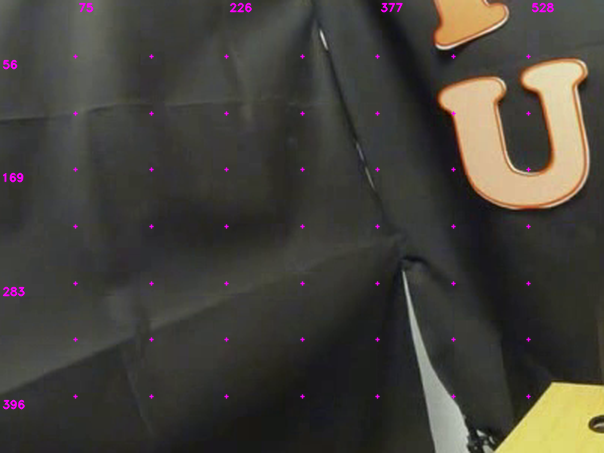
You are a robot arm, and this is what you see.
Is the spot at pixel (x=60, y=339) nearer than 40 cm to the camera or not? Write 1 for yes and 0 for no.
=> 0
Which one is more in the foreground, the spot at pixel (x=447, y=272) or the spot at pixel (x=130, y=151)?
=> the spot at pixel (x=130, y=151)
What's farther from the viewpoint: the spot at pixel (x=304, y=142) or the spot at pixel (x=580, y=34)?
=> the spot at pixel (x=304, y=142)
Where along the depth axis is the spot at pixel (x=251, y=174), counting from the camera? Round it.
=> about 91 cm
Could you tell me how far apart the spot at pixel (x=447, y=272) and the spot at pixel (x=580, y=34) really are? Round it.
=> about 70 cm
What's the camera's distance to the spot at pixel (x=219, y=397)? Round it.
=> about 74 cm
